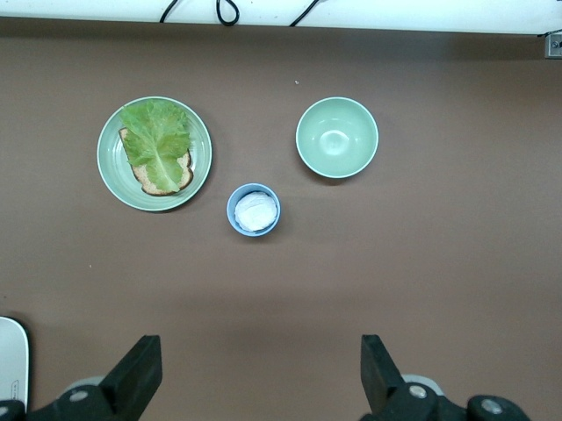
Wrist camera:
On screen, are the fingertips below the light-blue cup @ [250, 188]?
Yes.

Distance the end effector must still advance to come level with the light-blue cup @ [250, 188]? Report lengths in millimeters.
Something like 380 mm.

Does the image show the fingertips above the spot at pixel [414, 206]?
No.

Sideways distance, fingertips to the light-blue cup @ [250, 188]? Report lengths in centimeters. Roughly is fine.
4 cm to the left, roughly.

